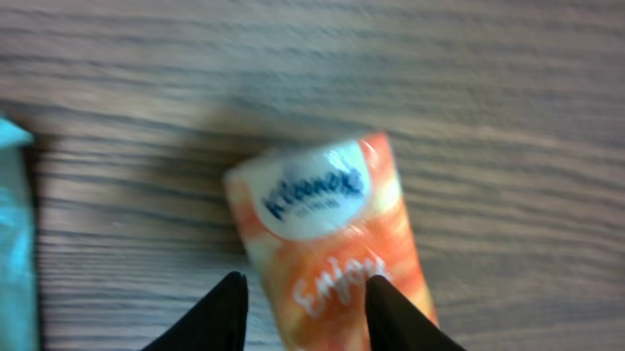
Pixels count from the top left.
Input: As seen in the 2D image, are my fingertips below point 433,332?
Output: No.
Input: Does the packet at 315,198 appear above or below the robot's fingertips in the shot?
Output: In the shot, the packet at 315,198 is above the robot's fingertips.
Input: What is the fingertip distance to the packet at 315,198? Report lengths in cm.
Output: Around 3.0 cm to the packet at 315,198.
